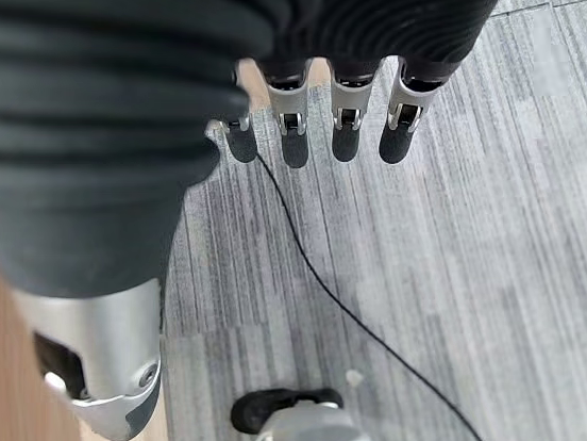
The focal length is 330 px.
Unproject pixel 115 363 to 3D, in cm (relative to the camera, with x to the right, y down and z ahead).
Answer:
(-3.6, 2.9, 6.5)

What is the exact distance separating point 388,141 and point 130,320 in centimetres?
14.8

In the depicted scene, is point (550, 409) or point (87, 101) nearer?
point (87, 101)

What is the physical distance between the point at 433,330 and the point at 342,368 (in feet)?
0.530

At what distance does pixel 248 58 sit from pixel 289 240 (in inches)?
21.69

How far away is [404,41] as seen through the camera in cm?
8.9

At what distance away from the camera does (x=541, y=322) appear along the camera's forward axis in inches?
21.12

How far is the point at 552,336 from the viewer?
0.531m

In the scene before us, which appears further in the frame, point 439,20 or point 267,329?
point 267,329

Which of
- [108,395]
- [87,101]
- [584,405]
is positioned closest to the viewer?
[87,101]

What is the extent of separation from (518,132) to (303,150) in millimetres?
565

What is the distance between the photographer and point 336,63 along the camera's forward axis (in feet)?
0.421

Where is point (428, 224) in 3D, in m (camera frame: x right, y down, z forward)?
(0.232, 0.008, 0.587)

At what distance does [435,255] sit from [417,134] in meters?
0.219

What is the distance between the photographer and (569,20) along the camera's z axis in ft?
2.041

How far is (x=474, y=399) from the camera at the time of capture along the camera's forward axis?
0.526 metres

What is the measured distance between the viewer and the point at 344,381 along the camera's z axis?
1.812 ft

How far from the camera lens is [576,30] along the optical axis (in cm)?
61.7

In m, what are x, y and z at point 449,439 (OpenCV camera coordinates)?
(0.244, 0.343, 0.519)

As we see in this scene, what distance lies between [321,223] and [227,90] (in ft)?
1.813

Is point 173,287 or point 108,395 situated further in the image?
point 173,287

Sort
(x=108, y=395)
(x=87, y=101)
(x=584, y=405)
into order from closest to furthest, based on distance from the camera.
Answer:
(x=87, y=101)
(x=108, y=395)
(x=584, y=405)

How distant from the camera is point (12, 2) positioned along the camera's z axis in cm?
3.5
